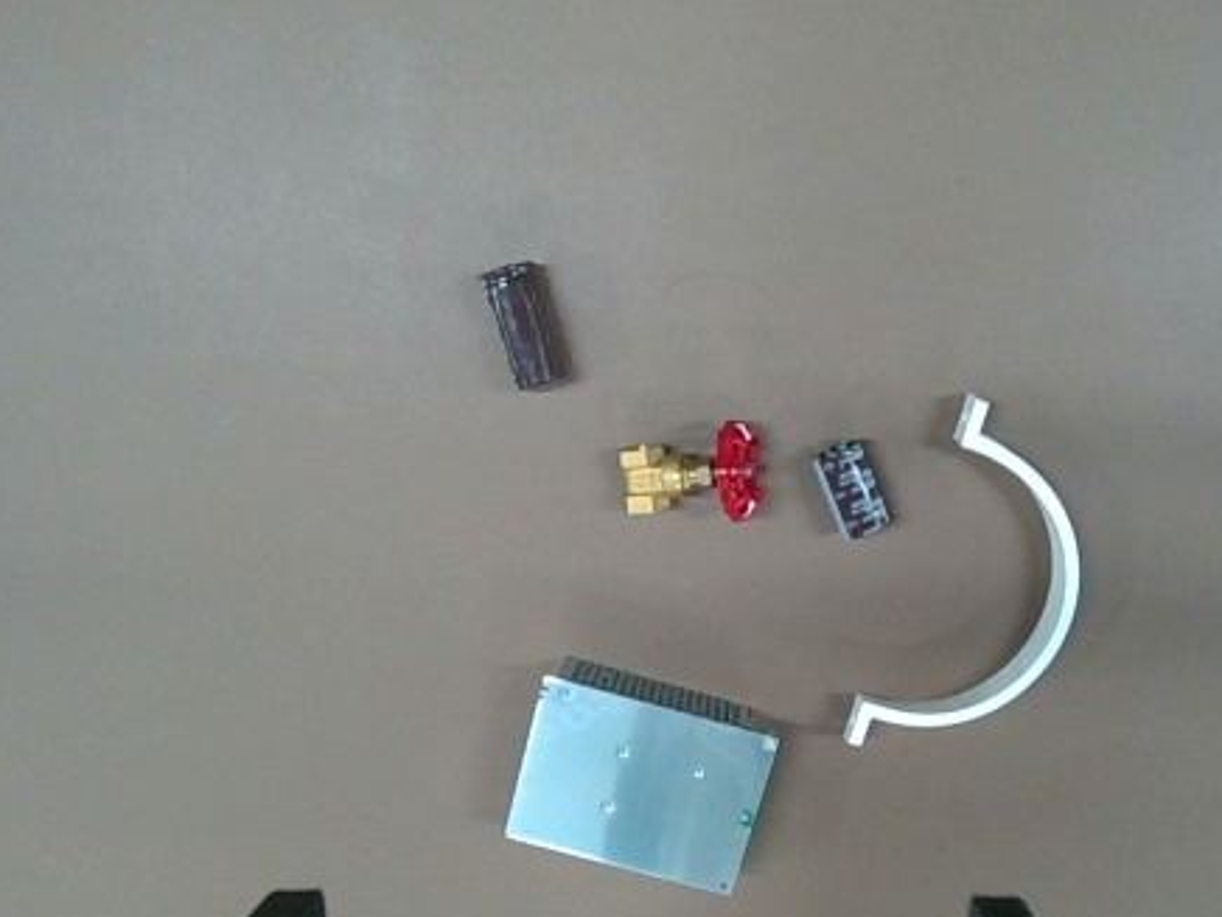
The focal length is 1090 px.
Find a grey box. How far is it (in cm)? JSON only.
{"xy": [640, 772], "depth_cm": 58.6}
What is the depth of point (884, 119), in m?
0.549
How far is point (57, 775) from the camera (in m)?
0.634
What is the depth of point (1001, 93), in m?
0.545
